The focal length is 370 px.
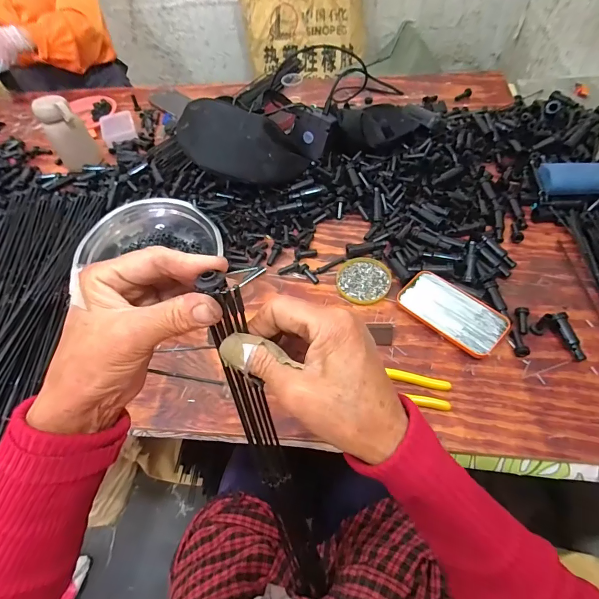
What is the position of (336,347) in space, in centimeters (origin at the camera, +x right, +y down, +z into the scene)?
(2.2, 2.9, 22.1)

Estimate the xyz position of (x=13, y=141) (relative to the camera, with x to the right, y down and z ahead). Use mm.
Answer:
(-716, -394, 929)

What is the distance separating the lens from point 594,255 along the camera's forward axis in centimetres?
57.5

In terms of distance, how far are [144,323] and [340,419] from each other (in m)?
0.129

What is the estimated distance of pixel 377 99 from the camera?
0.907m

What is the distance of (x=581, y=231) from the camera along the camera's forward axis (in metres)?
0.599

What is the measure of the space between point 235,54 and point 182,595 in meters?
1.990

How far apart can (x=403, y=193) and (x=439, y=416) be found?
385mm

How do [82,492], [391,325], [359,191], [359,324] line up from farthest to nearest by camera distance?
[359,191] > [391,325] > [82,492] > [359,324]

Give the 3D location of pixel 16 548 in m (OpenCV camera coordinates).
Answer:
(-0.189, 0.167, 0.248)

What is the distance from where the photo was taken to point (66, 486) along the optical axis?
0.255m

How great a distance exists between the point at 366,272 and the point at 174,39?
68.54 inches

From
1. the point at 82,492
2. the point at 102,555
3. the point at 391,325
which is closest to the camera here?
the point at 82,492

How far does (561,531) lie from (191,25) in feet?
7.405

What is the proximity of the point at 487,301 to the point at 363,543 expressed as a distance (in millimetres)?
383

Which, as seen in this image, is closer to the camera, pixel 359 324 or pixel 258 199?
pixel 359 324

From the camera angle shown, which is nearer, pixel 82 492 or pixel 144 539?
pixel 82 492

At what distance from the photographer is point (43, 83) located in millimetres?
1280

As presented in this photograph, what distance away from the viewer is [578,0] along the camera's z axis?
1.016 m

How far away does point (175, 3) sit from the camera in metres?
1.594

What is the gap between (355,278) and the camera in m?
0.593

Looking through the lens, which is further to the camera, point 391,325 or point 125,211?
point 125,211

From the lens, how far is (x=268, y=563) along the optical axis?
51.6cm
